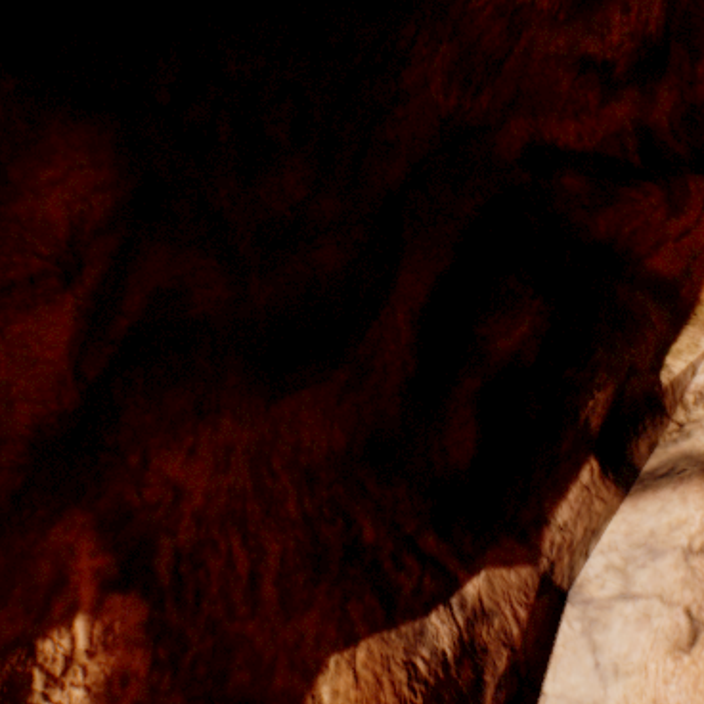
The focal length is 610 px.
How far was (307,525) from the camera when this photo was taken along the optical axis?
3.45 meters

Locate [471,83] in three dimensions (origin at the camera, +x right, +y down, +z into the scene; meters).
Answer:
(0.95, -2.11, 4.61)

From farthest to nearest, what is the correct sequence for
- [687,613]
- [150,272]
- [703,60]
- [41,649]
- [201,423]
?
[703,60]
[687,613]
[150,272]
[201,423]
[41,649]

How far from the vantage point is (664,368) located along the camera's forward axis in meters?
4.02

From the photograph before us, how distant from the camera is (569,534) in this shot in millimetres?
3833

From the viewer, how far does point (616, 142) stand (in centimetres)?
493

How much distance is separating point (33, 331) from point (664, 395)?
12.1ft

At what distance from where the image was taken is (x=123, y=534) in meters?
2.68

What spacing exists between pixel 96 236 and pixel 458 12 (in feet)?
10.3

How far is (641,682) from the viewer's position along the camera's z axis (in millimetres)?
3313

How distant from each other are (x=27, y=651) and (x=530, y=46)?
5037 millimetres

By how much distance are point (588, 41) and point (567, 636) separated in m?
4.72

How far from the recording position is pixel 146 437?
2.83m

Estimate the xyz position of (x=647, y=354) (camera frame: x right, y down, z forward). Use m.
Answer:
(2.06, 0.02, 3.97)

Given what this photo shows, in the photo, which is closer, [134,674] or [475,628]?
[134,674]

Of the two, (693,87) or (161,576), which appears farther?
(693,87)

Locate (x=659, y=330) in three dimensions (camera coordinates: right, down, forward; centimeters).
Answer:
(219, -16, 406)

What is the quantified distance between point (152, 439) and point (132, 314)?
0.61 m

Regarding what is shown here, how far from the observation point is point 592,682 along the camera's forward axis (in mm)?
3449

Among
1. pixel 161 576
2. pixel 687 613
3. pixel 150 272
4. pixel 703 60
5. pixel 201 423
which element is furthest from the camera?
pixel 703 60

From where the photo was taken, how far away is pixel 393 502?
3.70m

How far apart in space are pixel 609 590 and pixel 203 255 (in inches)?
124
